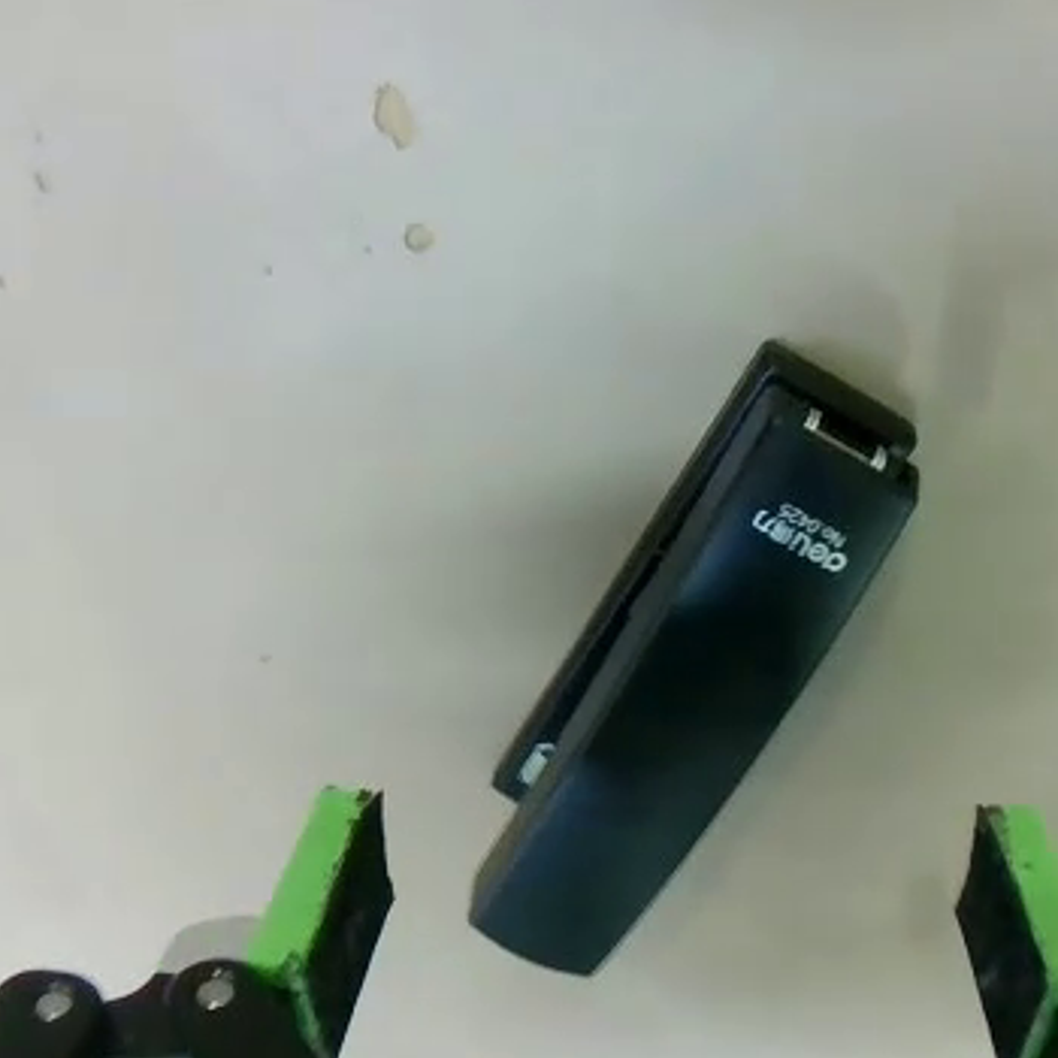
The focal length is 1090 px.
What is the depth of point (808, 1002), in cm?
26.6
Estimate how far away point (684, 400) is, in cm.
19.9
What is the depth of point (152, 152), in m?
0.191
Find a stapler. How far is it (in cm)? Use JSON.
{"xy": [699, 651], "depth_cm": 17.2}
